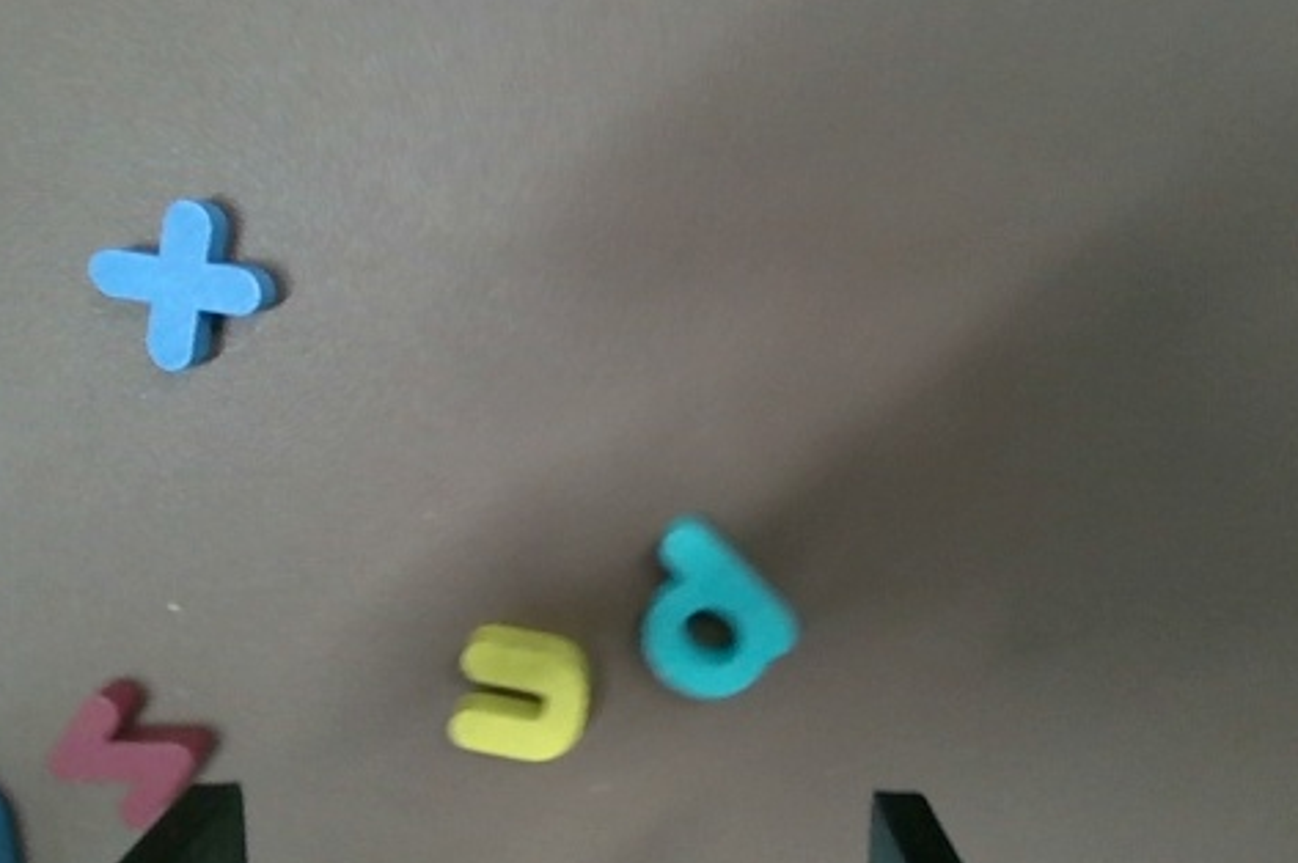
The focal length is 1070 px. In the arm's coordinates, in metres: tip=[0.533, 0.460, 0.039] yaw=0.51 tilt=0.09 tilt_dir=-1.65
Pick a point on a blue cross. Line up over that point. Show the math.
Blue cross: at (180, 284)
Going straight down, the gripper lands at: (587, 709)
Offset right in the image ≈ -0.069 m
Offset up in the image ≈ 0.080 m
Image right, in the arm's axes = (cos(yaw), sin(yaw)) = (cos(0.51), sin(0.51)) = (0.873, 0.488)
Image up, in the arm's axes = (-sin(yaw), cos(yaw)) = (-0.488, 0.873)
Move = offset right × image right + offset up × image up = -0.069 × (0.873, 0.488) + 0.080 × (-0.488, 0.873) = (-0.099, 0.036) m
Goal = tip + move = (0.533, 0.460) + (-0.099, 0.036) = (0.434, 0.496) m
Length of the move = √((-0.099)² + 0.036²) = 0.105 m
Lined up before the move (within 0.02 m)? 0.105 ≥ 0.02, so no
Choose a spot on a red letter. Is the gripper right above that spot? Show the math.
Red letter: at (130, 748)
Going straight down, the gripper lands at: (587, 709)
Offset right in the image ≈ -0.088 m
Offset up in the image ≈ -0.009 m
Image right, in the arm's axes = (cos(yaw), sin(yaw)) = (cos(0.51), sin(0.51)) = (0.873, 0.488)
Image up, in the arm's axes = (-sin(yaw), cos(yaw)) = (-0.488, 0.873)
Move = offset right × image right + offset up × image up = -0.088 × (0.873, 0.488) + (-0.009) × (-0.488, 0.873) = (-0.072, -0.051) m
Goal = tip + move = (0.533, 0.460) + (-0.072, -0.051) = (0.461, 0.409) m
Length of the move = √((-0.072)² + (-0.051)²) = 0.088 m
Lined up (within 0.02 m)? 0.088 ≥ 0.02, so no
